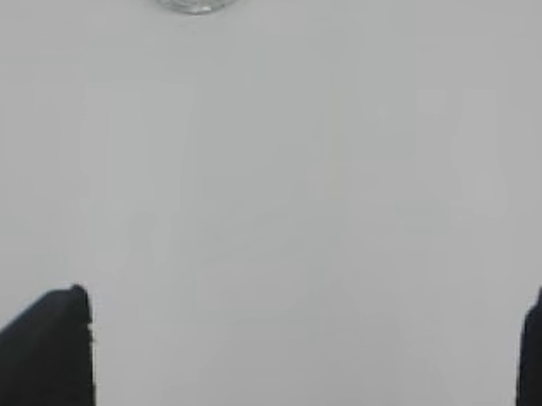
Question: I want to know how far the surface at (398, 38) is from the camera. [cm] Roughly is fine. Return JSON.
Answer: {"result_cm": 46}

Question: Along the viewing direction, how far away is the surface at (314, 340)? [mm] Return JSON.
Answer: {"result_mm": 359}

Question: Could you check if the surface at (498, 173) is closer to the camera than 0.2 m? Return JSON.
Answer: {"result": false}

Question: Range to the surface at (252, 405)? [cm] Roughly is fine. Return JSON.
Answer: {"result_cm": 34}

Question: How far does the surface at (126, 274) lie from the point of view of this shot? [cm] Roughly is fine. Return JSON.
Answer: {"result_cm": 37}

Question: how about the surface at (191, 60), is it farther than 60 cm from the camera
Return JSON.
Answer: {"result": false}

